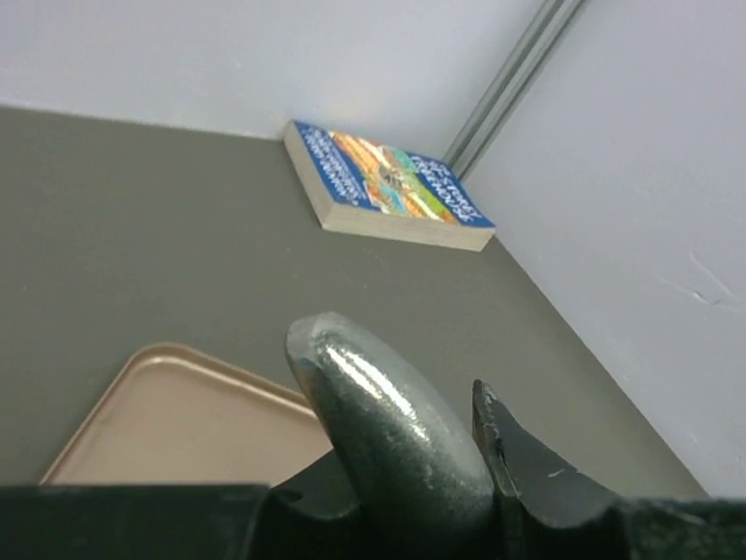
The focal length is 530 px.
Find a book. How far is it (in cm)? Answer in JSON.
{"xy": [366, 187], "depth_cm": 49.8}
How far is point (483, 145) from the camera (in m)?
0.675
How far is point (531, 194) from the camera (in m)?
0.645
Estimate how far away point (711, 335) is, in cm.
53.2
